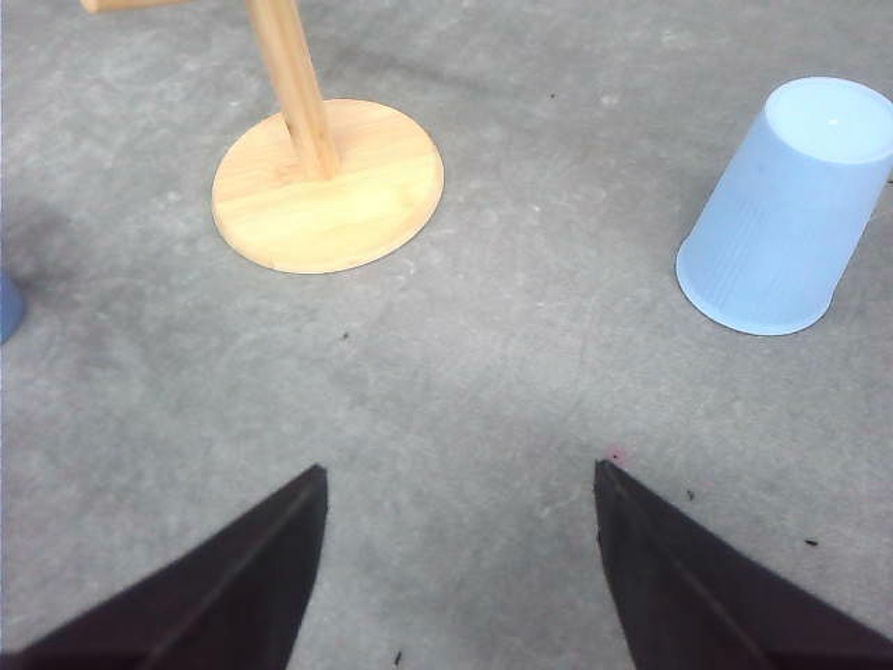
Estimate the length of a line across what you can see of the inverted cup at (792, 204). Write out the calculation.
Physical size ~ 7.0 cm
Edges: (727, 167), (859, 243)
Size in pixels = sqrt((859 - 727)**2 + (243 - 167)**2) = 152 px
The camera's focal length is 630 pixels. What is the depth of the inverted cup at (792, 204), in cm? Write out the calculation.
Depth = focal length * physical size / size in pixels = 630 * 7.0 / 152 = 29.0 cm
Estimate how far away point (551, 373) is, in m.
0.333
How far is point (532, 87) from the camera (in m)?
0.464
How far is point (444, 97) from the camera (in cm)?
46.3
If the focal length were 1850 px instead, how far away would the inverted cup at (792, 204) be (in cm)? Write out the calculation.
Depth = focal length * physical size / size in pixels = 1850 * 7.0 / 152 = 85.2 cm
